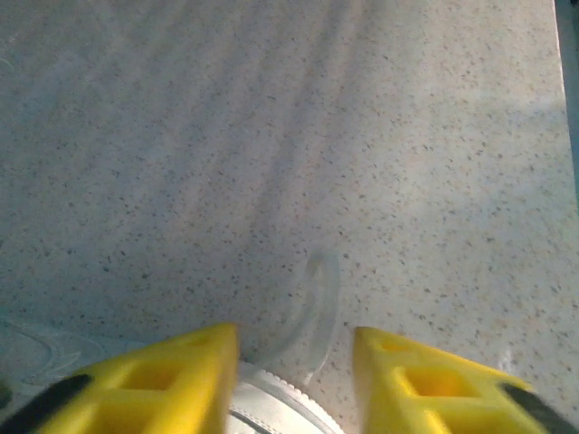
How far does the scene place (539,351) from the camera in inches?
8.19

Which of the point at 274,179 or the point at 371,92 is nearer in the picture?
the point at 274,179

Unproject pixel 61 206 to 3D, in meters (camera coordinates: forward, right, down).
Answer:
(0.288, -0.189, -0.008)

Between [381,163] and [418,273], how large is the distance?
3.71 inches

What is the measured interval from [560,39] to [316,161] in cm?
27.4

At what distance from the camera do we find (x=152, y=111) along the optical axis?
33.2cm

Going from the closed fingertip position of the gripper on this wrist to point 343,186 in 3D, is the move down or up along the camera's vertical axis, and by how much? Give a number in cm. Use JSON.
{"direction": "up", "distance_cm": 5.7}

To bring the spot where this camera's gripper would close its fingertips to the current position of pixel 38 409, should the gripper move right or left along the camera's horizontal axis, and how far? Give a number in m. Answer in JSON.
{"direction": "left", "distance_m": 0.044}

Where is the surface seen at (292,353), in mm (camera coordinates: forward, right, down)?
(219, 2, 85)

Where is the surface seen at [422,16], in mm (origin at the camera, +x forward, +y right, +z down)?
(367, 141, -211)

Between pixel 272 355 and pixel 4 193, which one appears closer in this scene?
pixel 272 355

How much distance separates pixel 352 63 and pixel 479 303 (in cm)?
24.4

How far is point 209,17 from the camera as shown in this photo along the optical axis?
1.307 ft

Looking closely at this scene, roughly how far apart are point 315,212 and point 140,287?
13.7 centimetres

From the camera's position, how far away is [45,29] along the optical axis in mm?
414

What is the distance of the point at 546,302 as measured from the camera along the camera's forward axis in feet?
0.72

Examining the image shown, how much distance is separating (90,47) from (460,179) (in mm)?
407

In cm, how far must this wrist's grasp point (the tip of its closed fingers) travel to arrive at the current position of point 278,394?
10.2

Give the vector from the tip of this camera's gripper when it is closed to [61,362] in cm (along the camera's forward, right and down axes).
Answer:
(6.9, -10.7, 3.3)

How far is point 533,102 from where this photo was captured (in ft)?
0.98

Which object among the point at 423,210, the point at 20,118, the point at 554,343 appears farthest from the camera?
the point at 20,118

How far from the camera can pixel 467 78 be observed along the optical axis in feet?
1.05

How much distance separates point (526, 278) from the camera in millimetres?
229

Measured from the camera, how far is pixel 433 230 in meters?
0.25

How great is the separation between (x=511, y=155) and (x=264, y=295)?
0.22 m

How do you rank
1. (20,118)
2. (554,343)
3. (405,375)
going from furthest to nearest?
(20,118)
(554,343)
(405,375)

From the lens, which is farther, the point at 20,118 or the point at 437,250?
the point at 20,118
